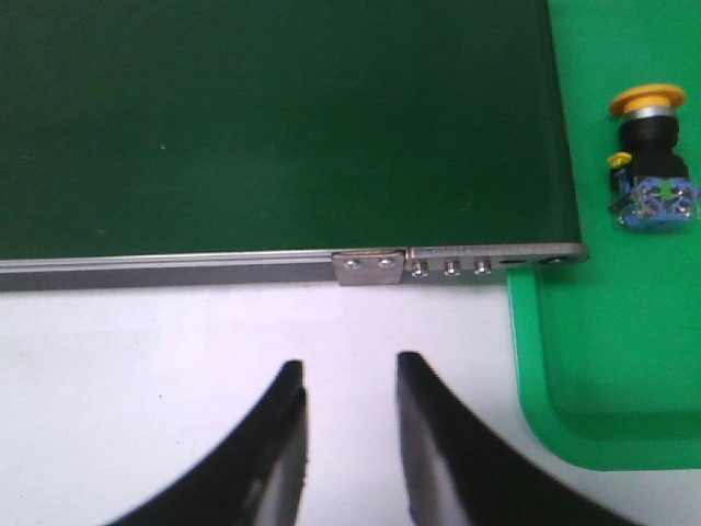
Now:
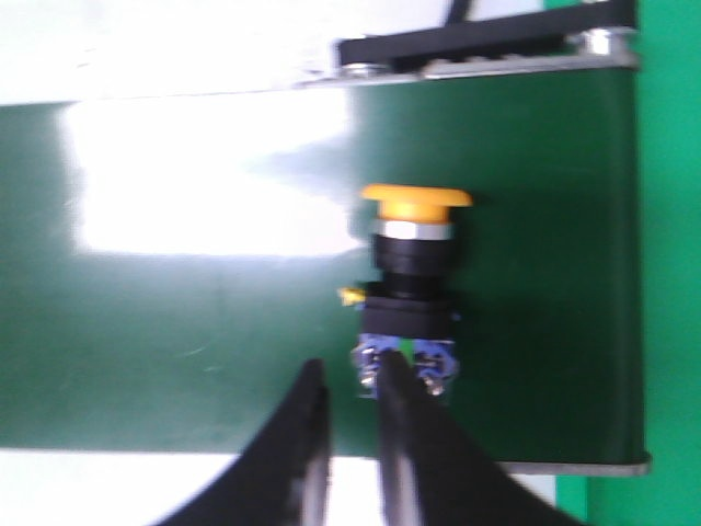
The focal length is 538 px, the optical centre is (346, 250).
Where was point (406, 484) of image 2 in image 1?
on the gripper
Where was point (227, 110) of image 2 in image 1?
out of view
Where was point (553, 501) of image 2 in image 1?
[510, 338]
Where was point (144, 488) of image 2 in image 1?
[109, 364]
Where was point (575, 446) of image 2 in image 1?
[520, 229]
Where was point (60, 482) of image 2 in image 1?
[20, 364]
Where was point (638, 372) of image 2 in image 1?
[566, 167]
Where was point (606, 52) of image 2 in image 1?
out of view
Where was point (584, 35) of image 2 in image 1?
out of view
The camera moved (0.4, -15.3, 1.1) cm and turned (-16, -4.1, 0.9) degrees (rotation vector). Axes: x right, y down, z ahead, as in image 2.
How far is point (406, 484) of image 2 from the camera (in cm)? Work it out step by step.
In image 1: it moves with the camera, so can't triangulate
Depth by eye ≈ 7.8 cm
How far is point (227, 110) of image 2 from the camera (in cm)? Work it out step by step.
In image 1: out of view, so can't triangulate
Depth by eye ≈ 21.7 cm
